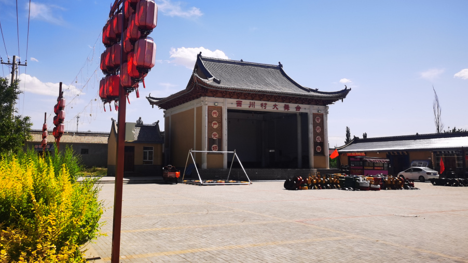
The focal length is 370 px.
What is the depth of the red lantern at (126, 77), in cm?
566.0
